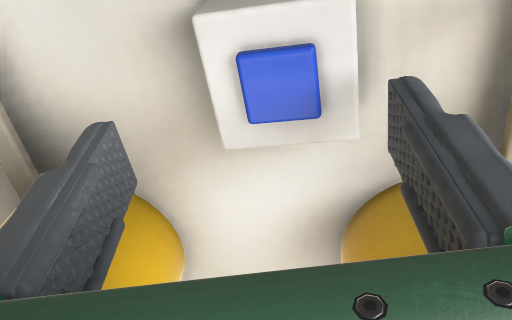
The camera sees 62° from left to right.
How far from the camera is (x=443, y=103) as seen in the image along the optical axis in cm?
19.3

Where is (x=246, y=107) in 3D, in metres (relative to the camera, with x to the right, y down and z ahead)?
(-0.004, -0.021, 0.169)

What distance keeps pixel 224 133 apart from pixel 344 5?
2.80 inches

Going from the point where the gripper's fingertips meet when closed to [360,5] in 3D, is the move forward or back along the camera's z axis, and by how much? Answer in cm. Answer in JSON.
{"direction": "forward", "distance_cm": 2.0}

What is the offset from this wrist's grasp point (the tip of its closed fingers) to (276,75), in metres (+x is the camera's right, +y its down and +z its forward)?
(0.009, -0.022, 0.006)

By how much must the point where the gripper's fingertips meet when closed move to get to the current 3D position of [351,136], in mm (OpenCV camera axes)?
(41, -1, 24)

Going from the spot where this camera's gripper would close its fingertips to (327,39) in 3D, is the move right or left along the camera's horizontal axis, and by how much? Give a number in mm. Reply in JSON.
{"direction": "right", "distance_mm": 27}

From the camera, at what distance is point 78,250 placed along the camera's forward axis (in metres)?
0.114

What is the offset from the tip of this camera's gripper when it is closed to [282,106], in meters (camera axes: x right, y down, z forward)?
(0.011, -0.012, 0.013)

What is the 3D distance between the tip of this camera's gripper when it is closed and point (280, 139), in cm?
3.1

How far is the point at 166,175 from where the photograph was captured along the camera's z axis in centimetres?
23.6

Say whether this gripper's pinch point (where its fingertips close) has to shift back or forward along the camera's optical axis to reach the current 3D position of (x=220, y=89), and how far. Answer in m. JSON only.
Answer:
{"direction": "forward", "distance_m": 0.019}

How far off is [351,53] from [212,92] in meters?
0.057

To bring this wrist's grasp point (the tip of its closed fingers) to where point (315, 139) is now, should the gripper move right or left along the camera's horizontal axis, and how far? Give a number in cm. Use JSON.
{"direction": "right", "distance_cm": 2.6}

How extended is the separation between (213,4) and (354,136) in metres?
0.078

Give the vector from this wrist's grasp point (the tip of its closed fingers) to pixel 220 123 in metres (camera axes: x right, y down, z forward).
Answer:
(-0.014, -0.006, 0.028)

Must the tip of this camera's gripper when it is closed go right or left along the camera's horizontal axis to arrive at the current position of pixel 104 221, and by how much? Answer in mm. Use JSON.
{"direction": "left", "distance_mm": 46}

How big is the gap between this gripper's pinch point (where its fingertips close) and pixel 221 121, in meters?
0.031

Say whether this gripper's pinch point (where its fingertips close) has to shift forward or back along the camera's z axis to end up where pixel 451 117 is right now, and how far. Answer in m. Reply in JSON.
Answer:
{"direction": "back", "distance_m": 0.040}

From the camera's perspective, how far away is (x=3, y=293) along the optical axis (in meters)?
0.088
